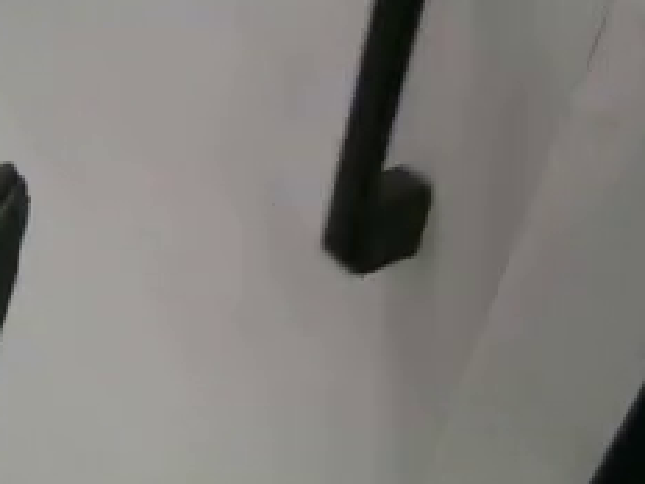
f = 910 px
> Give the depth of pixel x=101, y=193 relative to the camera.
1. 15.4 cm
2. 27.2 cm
2
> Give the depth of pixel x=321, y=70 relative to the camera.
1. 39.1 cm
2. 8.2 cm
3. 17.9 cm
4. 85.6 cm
3
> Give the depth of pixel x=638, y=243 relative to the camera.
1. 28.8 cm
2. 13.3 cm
2
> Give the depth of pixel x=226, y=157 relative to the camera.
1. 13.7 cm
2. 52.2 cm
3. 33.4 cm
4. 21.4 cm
4
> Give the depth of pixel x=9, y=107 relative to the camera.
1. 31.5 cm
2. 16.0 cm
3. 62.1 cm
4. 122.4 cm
1
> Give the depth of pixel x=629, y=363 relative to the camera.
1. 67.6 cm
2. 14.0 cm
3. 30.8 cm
2
